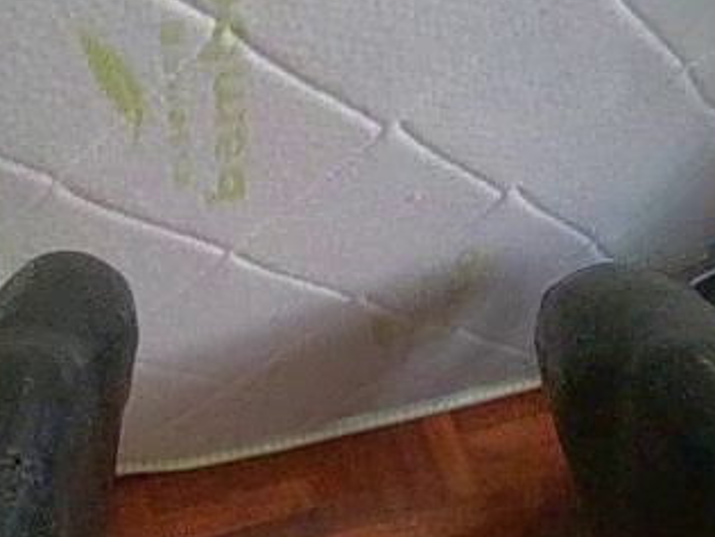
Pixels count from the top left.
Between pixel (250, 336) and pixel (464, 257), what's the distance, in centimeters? About 13.8 centimeters apart.
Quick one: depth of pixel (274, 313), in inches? Pixel (274, 313) sits about 21.4 inches away.
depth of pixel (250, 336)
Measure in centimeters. Somewhere near 56.2 centimeters.
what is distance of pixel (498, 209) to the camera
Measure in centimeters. Estimated at 51.8 centimeters.
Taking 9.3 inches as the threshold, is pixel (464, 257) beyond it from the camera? Yes.
